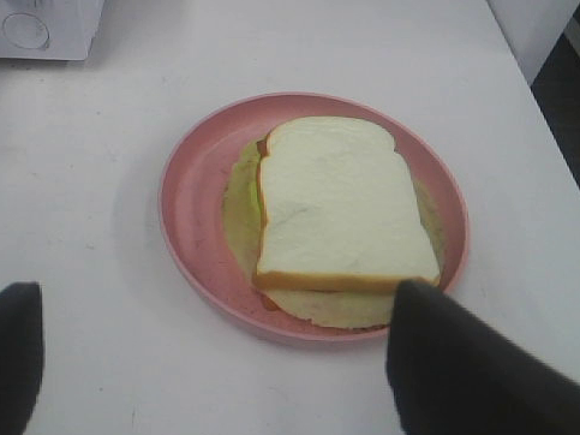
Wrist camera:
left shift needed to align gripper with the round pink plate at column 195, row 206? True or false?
true

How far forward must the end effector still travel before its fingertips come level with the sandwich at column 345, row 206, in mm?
240 mm

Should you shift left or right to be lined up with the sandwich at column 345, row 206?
right

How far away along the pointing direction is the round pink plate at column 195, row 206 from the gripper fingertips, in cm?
28.9 cm

